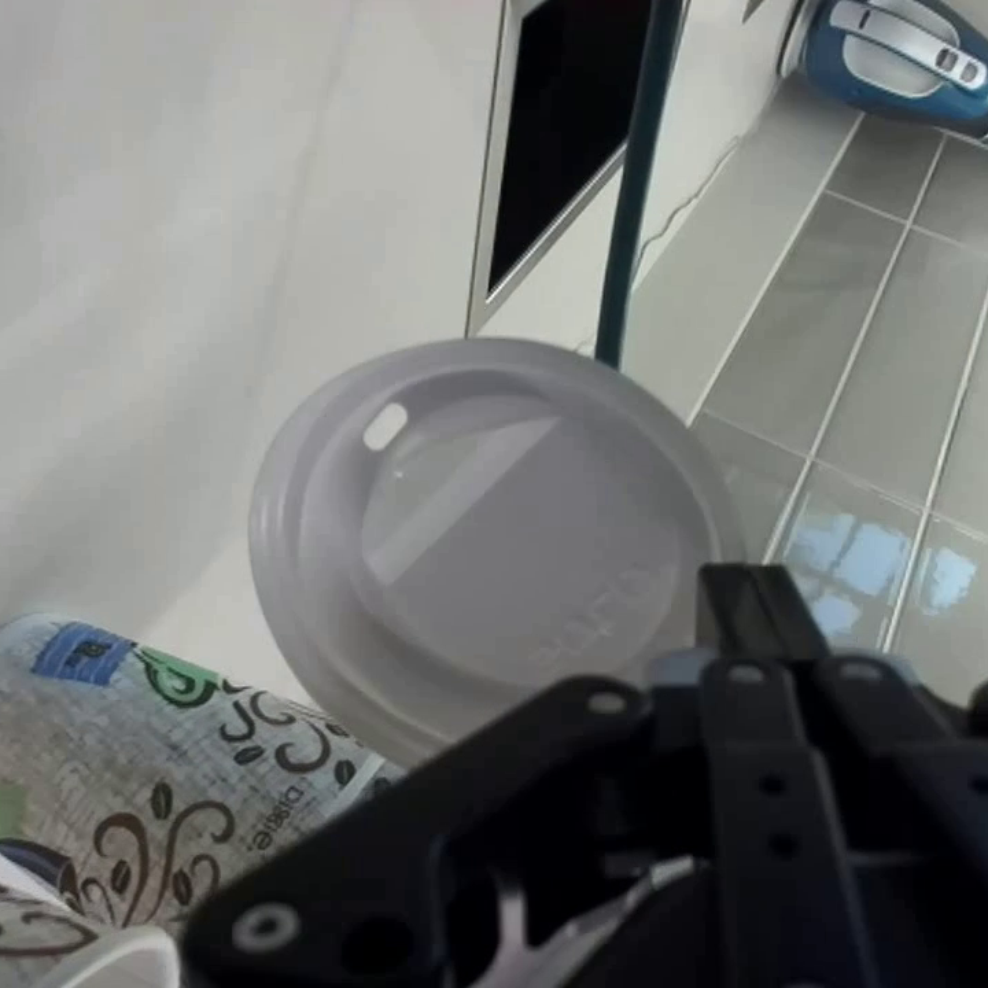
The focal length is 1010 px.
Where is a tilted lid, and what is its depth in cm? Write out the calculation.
Position in the image: (500, 549)
Endpoints: (262, 611), (700, 443)
Apparent size = √((700 - 262)² + (611 - 443)²) = 469 px
Physical size ≈ 8.8 cm
Distance from the camera = focal length × physical size / apparent size = 1010 × 8.8 / 469 = 19.0 cm
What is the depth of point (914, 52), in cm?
116.3
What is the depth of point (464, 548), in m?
0.19
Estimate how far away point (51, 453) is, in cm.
26.8
